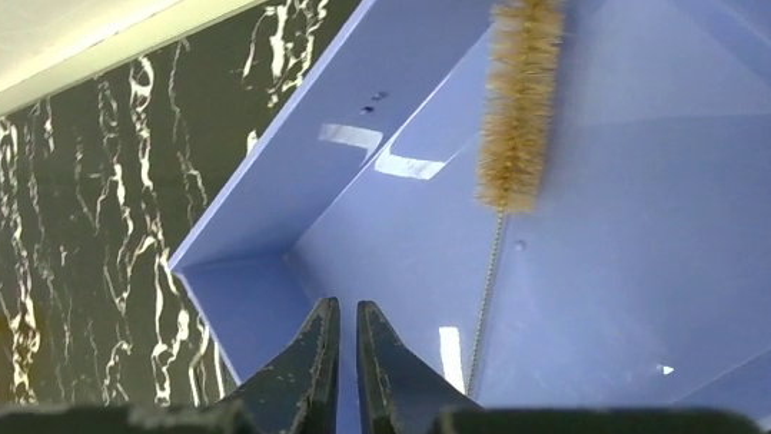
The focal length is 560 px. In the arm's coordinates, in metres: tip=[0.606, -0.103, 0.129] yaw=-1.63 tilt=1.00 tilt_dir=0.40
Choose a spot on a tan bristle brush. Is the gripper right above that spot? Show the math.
Tan bristle brush: pixel (529, 7)
Going straight down, the gripper lands at: (496, 277)
Offset right in the image ≈ 0.024 m
Offset up in the image ≈ 0.101 m
Image right, in the arm's axes = (cos(yaw), sin(yaw)) = (cos(-1.63), sin(-1.63)) = (-0.059, -0.998)
Image up, in the arm's axes = (-sin(yaw), cos(yaw)) = (0.998, -0.059)
Move = offset right × image right + offset up × image up = 0.024 × (-0.059, -0.998) + 0.101 × (0.998, -0.059) = (0.099, -0.030) m
Goal = tip + move = (0.606, -0.103) + (0.099, -0.030) = (0.705, -0.133) m
Distance to move = √(0.099² + (-0.030)²) = 0.103 m
Lined up (within 0.02 m)? 0.103 ≥ 0.02, so no
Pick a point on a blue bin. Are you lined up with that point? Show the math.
Blue bin: pixel (651, 285)
Going straight down, the gripper lands at: (496, 277)
Offset right in the image ≈ 0.060 m
Offset up in the image ≈ 0.000 m
Image right, in the arm's axes = (cos(yaw), sin(yaw)) = (cos(-1.63), sin(-1.63)) = (-0.059, -0.998)
Image up, in the arm's axes = (-sin(yaw), cos(yaw)) = (0.998, -0.059)
Move = offset right × image right + offset up × image up = 0.060 × (-0.059, -0.998) + 0.000 × (0.998, -0.059) = (-0.004, -0.060) m
Goal = tip + move = (0.606, -0.103) + (-0.004, -0.060) = (0.602, -0.163) m
Distance to move = √((-0.004)² + (-0.060)²) = 0.060 m
Lined up (within 0.02 m)? 0.060 ≥ 0.02, so no
